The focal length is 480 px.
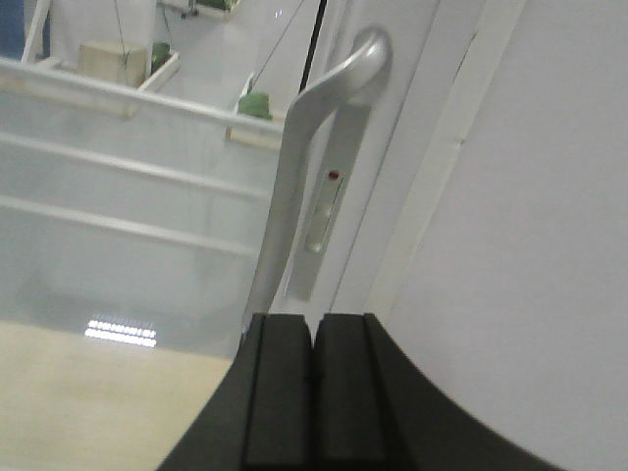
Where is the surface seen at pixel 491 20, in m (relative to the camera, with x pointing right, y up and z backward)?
(0.126, 0.142, -0.347)

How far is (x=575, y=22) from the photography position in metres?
0.357

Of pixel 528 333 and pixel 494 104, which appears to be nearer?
pixel 494 104

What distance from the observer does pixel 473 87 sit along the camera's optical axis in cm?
37.7

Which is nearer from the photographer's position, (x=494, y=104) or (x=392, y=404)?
(x=392, y=404)

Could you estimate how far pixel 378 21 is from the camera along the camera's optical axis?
34.7 centimetres

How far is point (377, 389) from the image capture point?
8.8cm

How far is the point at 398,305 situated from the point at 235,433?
1.429 ft

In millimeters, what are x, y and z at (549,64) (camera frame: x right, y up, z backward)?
(180, 119, -373)

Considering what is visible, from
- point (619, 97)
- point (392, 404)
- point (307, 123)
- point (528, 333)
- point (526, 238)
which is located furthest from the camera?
point (528, 333)

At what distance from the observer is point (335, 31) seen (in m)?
0.382

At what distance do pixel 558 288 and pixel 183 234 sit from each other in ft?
1.235

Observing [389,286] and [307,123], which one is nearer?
[307,123]

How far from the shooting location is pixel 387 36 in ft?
1.135

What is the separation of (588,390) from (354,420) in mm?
604

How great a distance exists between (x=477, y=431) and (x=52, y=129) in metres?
0.443

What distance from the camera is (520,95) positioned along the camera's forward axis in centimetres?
38.5

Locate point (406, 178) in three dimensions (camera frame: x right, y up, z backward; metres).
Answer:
(0.080, 0.036, -0.414)

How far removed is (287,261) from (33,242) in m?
0.246

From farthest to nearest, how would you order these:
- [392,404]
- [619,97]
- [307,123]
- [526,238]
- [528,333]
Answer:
[528,333] > [526,238] > [619,97] > [307,123] > [392,404]

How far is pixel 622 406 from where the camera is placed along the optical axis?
1.914ft

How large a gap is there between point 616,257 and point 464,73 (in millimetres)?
254

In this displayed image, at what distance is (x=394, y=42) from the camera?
1.165 feet
